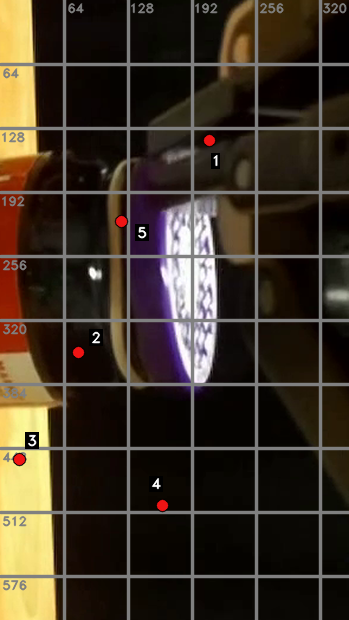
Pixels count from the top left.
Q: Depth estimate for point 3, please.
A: 45.7 centimetres
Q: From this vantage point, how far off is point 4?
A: 73.2 centimetres
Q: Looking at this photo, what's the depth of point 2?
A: 21.8 centimetres
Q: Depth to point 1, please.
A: 15.8 centimetres
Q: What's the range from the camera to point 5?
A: 21.4 centimetres
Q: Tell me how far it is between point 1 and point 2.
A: 7.9 centimetres
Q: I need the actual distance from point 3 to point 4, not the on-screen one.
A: 29.7 centimetres
